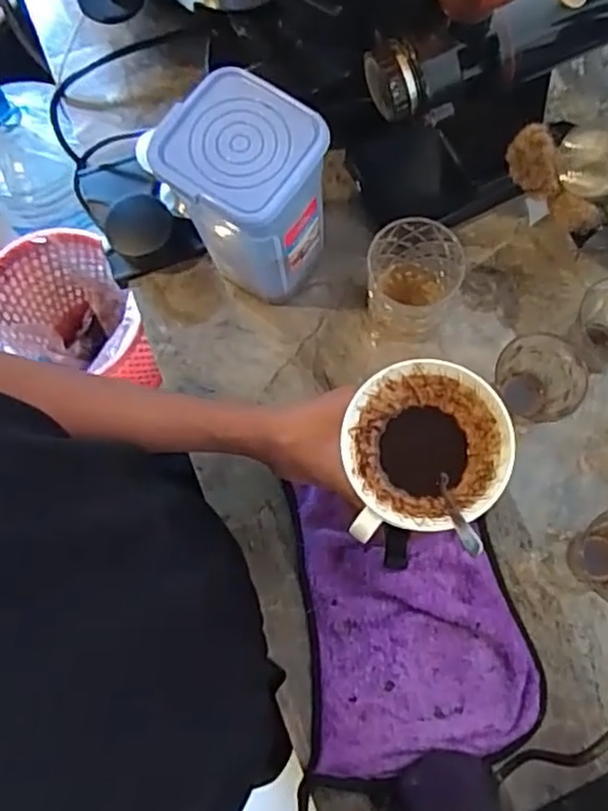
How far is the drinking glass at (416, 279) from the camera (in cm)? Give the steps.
Opposite edges: (416, 217), (416, 342)
Real span: about 11.5 cm
Span in pixels = 342 - 217 = 125 px
Focal length: about 670 px
Distance = focal length * real span / span in pixels = 670 * 11.5 / 125 = 61.6 cm
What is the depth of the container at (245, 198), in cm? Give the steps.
Opposite edges: (168, 110), (313, 266)
Real span: about 18.3 cm
Span in pixels = sqrt((313 - 168)^2 + (266 - 110)^2) = 213 px
Distance = focal length * real span / span in pixels = 670 * 18.3 / 213 = 57.6 cm
